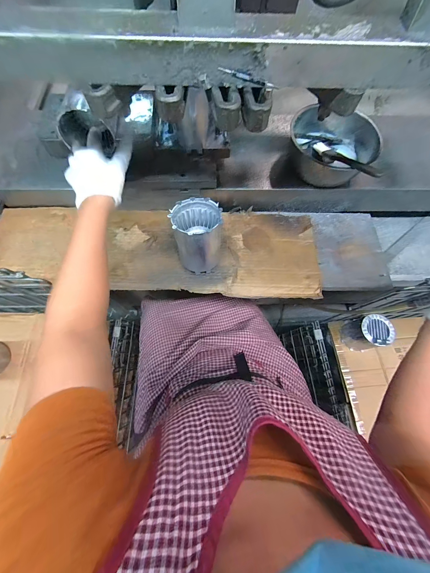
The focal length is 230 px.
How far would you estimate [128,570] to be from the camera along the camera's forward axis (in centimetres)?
13.9

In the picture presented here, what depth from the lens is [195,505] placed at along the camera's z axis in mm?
182

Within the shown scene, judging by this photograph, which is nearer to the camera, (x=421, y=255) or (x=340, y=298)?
(x=421, y=255)

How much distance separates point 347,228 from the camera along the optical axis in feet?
1.814

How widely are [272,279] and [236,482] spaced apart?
0.359 metres

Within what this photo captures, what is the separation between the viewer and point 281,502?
20.7 centimetres

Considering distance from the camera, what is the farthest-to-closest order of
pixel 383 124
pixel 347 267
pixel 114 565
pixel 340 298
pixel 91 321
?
pixel 340 298 > pixel 383 124 > pixel 347 267 > pixel 91 321 > pixel 114 565

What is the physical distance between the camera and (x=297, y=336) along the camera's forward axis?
0.925 metres

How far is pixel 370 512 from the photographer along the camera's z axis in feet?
0.617

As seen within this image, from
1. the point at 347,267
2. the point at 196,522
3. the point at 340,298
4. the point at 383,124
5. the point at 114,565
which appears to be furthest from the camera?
the point at 340,298

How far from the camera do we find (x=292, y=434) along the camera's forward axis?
217 millimetres

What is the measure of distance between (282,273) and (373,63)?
1.076ft

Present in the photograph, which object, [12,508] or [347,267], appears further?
[347,267]

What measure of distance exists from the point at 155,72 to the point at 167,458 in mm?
402

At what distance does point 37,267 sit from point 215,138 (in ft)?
1.522

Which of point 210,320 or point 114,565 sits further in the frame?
point 210,320

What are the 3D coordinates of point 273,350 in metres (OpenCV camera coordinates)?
(0.144, 0.159, 0.561)

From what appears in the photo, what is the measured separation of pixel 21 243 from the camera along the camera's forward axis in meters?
0.509

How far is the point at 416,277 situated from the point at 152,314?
2.225 ft

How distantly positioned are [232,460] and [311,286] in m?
0.366

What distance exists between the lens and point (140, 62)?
237mm

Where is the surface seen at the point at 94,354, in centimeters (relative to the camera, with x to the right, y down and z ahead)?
(-15.2, 8.5, 28.5)

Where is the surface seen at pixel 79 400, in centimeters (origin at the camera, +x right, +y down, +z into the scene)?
(-13.0, 11.0, 21.7)
